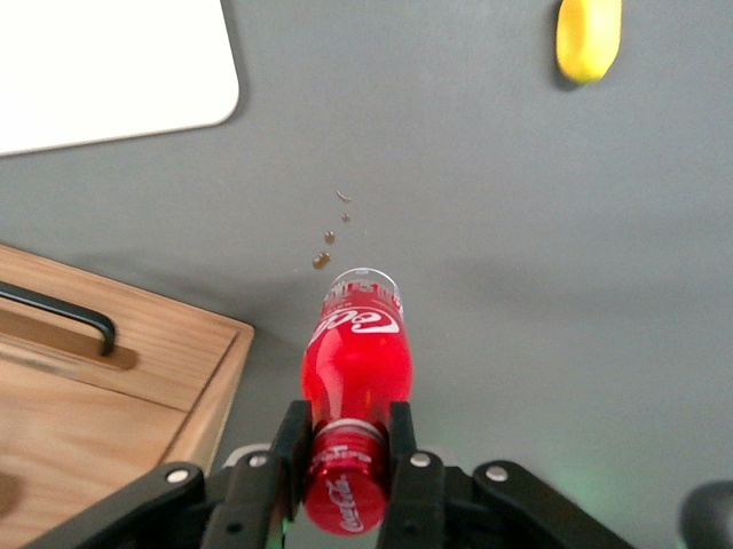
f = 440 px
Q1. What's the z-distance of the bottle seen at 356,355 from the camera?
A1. 7.3 in

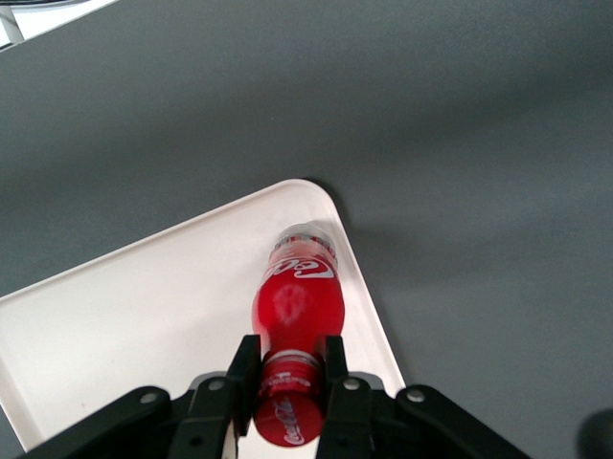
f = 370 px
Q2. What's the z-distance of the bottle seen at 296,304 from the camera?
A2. 7.1 in

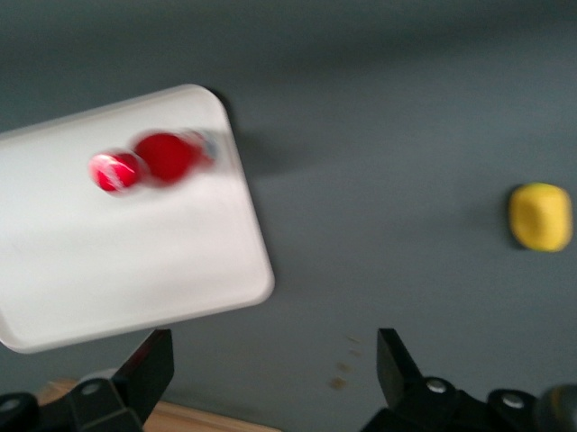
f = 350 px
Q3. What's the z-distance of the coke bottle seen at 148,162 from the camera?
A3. 10.3 in

